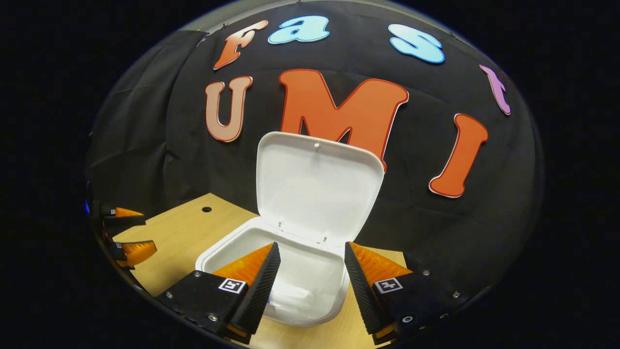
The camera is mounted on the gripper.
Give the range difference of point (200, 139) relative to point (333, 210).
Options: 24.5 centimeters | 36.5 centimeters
36.5 centimeters

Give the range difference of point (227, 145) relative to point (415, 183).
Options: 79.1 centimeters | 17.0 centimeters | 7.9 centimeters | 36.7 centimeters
17.0 centimeters

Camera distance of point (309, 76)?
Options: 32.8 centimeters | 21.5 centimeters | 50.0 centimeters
32.8 centimeters

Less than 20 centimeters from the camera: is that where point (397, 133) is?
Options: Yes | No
No

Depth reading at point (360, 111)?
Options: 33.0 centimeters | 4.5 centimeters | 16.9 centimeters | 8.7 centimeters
33.0 centimeters

